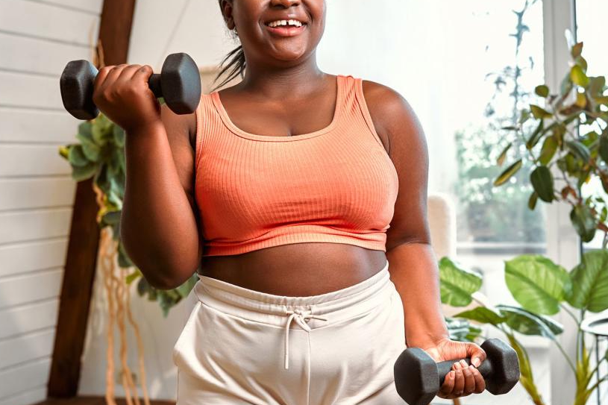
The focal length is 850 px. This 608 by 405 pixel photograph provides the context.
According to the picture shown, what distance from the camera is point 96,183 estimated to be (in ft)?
10.8

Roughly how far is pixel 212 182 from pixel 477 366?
398 millimetres

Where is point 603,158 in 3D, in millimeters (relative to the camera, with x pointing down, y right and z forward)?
(-127, 857, 2392)

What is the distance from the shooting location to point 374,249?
3.67 feet

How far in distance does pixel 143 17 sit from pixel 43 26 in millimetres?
452

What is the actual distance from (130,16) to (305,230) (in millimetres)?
2864

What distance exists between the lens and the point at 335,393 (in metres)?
1.04

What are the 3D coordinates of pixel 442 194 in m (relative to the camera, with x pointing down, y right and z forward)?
(-0.03, 0.49, 2.95)

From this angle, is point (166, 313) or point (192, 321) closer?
point (192, 321)

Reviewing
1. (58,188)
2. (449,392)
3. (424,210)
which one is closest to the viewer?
(449,392)

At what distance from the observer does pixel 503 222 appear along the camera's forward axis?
3135 millimetres

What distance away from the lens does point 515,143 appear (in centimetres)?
308

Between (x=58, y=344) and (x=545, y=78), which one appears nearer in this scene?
(x=545, y=78)

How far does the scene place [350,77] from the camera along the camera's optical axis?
1200mm

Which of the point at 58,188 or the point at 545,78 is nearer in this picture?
the point at 545,78

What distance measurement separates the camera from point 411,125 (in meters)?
1.17

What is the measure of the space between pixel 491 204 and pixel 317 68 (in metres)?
2.08

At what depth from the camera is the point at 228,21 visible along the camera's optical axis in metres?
1.22

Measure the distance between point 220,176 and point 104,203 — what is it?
2428 millimetres

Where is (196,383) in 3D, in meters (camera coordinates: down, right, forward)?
(0.22, -0.13, 1.05)

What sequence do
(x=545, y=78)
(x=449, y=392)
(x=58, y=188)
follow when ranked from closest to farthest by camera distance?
(x=449, y=392) → (x=545, y=78) → (x=58, y=188)

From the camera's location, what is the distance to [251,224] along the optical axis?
3.43 ft

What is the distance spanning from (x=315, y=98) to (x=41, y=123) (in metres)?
2.61
